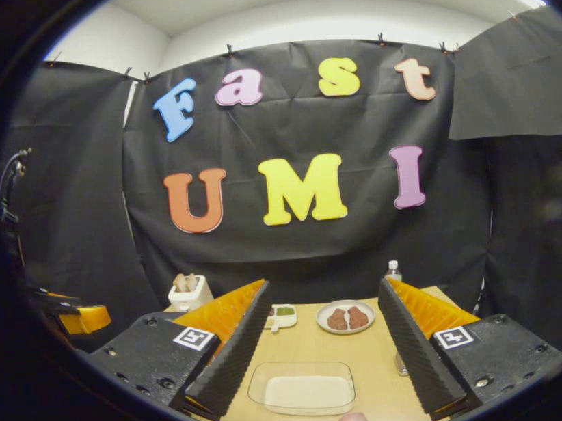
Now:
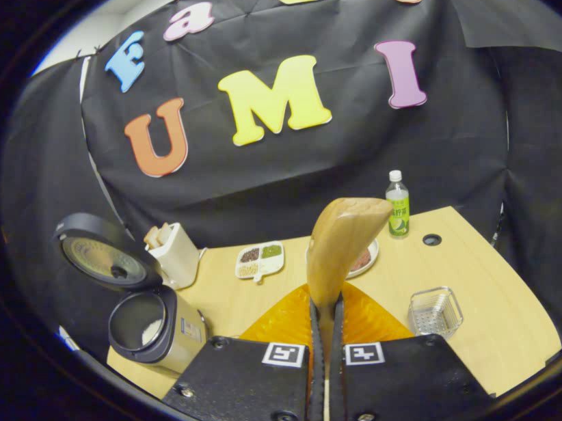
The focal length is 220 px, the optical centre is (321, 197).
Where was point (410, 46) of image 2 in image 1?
[418, 151]
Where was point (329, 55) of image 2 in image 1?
[352, 155]
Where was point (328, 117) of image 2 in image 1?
[344, 213]
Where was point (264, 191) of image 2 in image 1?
[282, 265]
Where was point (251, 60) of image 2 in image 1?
[289, 150]
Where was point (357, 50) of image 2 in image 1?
[375, 153]
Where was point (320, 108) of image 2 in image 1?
[339, 204]
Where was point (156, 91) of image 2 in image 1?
[201, 153]
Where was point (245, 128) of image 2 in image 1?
[275, 211]
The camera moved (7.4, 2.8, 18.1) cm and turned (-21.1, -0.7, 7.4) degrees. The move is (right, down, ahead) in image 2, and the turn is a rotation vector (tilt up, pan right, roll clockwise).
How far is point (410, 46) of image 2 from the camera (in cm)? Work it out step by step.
Match in image 1: (418, 151)
Lens distortion: too large to triangulate
Depth by eye ≈ 61.4 cm
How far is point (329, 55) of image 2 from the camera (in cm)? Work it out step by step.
Match in image 1: (352, 155)
Lens distortion: too large to triangulate
Depth by eye ≈ 63.7 cm
